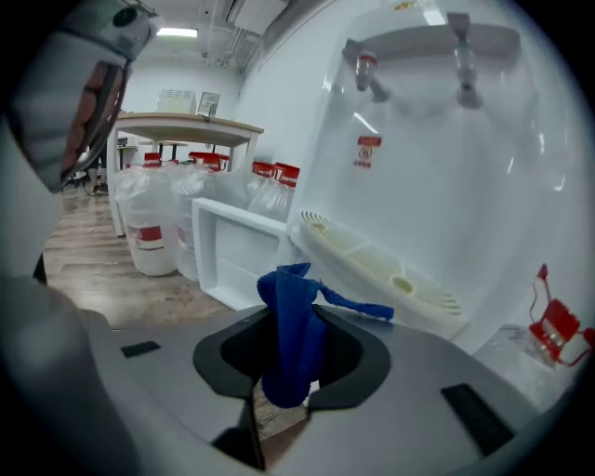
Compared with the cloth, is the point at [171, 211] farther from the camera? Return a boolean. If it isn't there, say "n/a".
True
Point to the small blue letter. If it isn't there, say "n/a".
n/a
